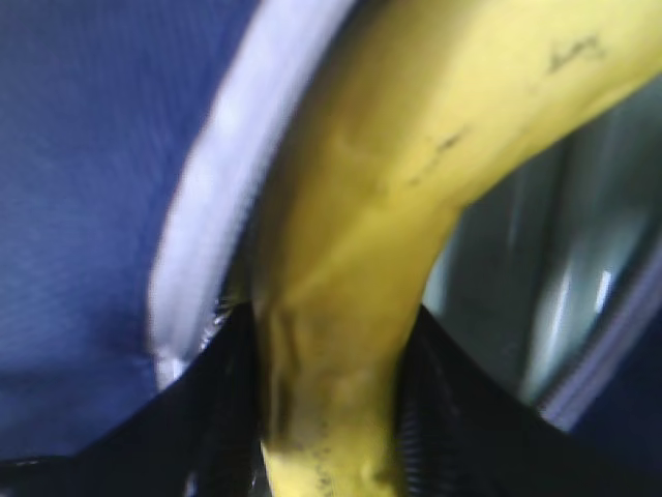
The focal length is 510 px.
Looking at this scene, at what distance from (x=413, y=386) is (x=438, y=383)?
0.011m

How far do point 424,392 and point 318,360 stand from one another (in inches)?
0.76

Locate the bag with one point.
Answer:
[564, 259]

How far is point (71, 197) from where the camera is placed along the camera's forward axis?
8.1cm

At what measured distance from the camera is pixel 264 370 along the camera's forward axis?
90 millimetres

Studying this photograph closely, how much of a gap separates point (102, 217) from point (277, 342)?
0.034 metres

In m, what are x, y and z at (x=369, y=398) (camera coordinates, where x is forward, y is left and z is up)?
(0.087, -0.006, -0.029)

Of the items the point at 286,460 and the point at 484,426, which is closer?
the point at 484,426

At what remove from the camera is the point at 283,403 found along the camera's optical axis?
3.44 inches

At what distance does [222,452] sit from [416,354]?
1.52 inches

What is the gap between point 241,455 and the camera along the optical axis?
8.6 centimetres

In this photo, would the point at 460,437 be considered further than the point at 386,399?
No

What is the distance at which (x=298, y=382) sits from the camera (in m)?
0.084

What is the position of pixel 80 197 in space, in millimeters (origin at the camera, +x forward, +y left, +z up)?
(81, 40, 5)

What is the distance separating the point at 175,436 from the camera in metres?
0.068

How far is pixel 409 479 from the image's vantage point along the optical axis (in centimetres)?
10.0

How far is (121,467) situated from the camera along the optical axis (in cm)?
6.1
